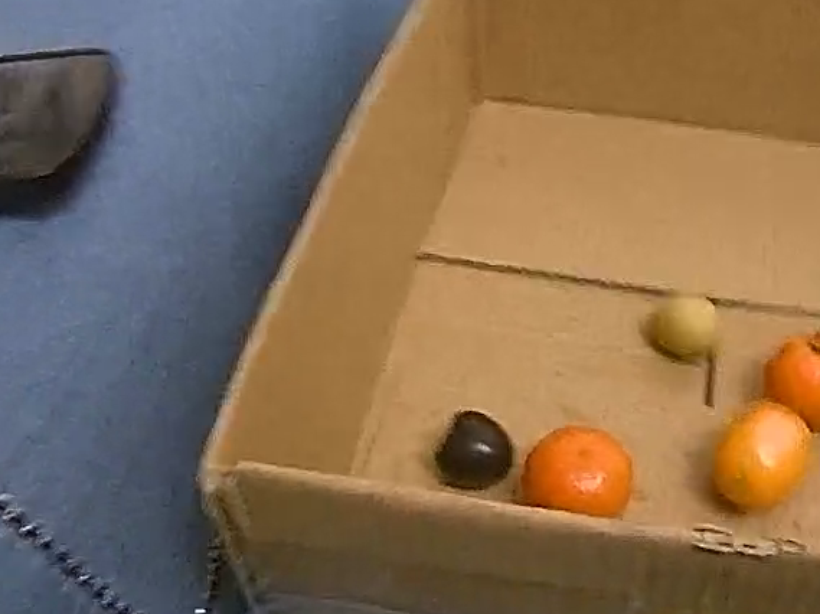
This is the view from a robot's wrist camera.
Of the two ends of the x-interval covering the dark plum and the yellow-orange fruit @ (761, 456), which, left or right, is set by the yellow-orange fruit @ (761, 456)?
right
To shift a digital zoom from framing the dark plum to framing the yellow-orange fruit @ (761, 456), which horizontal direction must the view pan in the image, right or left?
right
